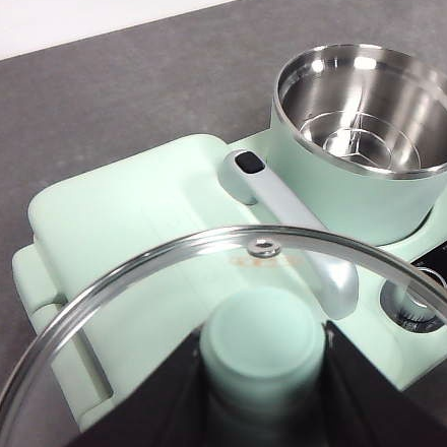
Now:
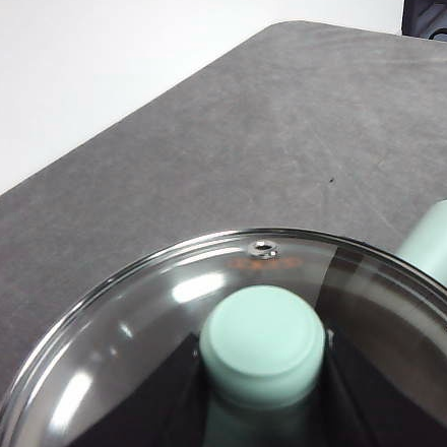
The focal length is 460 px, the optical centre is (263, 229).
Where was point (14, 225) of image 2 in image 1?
[218, 27]
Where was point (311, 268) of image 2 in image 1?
[412, 66]
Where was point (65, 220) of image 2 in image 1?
[251, 35]
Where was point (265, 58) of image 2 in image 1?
out of view
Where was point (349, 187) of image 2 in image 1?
hidden
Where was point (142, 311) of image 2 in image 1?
[331, 55]
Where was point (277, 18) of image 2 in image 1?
out of view
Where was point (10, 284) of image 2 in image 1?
[214, 59]
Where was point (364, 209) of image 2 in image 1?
out of view
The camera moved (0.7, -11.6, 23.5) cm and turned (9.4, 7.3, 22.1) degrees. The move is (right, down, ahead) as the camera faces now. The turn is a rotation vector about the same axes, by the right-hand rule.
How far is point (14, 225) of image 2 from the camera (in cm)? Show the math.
Same point in image 1: (218, 27)
Lens distortion: small
With the camera's turn undone = (218, 27) rotated by (-9.4, -7.3, -22.1) degrees = (105, 147)
Shift in x = 105 − 14 = 91 px
Pixels from centre = 105 − 263 = -158 px
Depth = (focal length × move right − pixels from centre × move ahead) / shift = (460 × 0.7 − (-158) × 23.5) / 91 = (322 − (-3713)) / 91 = 4035 / 91 = 44.3 cm
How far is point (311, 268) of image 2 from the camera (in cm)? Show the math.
Same point in image 1: (412, 66)
Lens distortion: small
With the camera's turn undone = (412, 66) rotated by (-9.4, -7.3, -22.1) degrees = (293, 119)
Shift in y = 119 − 268 = -149 px
Pixels from centre = 119 − 229 = -110 px
Depth = (focal length × move down − pixels from centre × move ahead) / shift = (460 × (-11.6) − (-110) × 23.5) / (-149) = (-5336 − (-2585)) / (-149) = -2751 / (-149) = 18.5 cm
